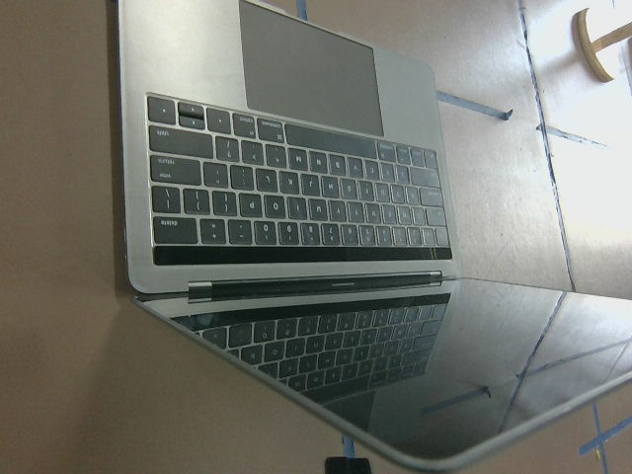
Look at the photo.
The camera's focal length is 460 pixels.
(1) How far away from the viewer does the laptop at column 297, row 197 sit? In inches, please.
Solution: It's 13.3 in away.
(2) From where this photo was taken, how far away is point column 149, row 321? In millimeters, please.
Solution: The camera is 267 mm from point column 149, row 321.
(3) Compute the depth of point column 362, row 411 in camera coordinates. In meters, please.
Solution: Maybe 0.140 m.
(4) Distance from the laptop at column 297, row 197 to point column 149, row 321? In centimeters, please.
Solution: Close to 13.4 cm.
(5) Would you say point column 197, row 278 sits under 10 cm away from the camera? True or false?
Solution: false
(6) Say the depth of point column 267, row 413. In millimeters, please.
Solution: I'd estimate 301 mm.
